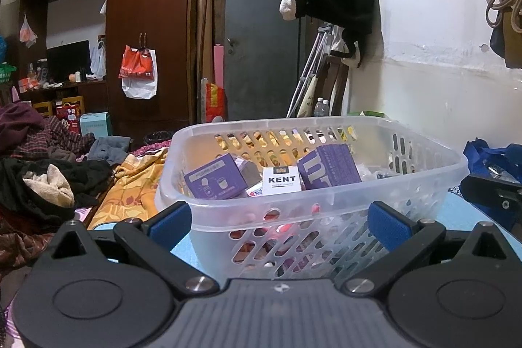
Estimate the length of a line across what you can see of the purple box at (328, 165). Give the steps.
Real span ≈ 5.4 cm
Opposite edges: (298, 170), (353, 161)
Apparent span = sqrt((353 - 298)^2 + (170 - 161)^2) = 56 px
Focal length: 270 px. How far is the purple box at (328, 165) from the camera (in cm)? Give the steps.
Distance from the camera = focal length * real span / apparent span = 270 * 5.4 / 56 = 26.0 cm
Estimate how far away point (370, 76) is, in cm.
137.7
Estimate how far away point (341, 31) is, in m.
1.332
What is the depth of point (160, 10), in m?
1.989
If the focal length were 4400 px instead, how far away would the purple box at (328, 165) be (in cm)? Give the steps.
Distance from the camera = focal length * real span / apparent span = 4400 * 5.4 / 56 = 424.3 cm
